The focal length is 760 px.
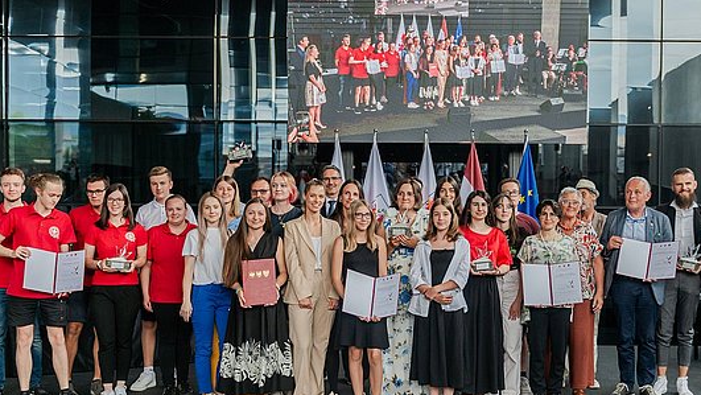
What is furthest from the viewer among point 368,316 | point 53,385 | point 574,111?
point 574,111

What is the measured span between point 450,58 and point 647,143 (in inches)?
106

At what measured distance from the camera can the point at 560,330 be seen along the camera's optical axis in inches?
226

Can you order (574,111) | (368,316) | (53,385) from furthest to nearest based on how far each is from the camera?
(574,111)
(53,385)
(368,316)

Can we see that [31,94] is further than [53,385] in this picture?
Yes

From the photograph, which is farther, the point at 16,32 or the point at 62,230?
the point at 16,32

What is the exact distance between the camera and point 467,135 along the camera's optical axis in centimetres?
933

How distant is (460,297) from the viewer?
17.9ft

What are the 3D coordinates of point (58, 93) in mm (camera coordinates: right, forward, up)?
(-3651, 9632, 1306)

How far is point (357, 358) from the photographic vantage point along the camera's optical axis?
5.50m

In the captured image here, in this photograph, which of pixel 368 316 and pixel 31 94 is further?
pixel 31 94

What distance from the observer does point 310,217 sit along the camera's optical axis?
555 centimetres

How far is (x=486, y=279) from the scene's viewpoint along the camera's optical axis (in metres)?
5.66

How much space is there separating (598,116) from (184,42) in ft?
17.4

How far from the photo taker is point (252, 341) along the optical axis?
18.1 feet

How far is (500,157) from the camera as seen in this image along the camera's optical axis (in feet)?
31.3

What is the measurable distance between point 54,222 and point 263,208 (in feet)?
5.45

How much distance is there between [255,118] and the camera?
31.5 ft

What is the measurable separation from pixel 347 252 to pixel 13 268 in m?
2.54

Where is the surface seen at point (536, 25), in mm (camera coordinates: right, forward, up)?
(2298, 9324, 2118)

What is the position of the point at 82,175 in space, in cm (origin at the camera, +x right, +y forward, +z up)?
(-334, 961, 28)

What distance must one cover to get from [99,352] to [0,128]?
490cm

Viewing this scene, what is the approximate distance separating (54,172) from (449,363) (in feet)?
20.3
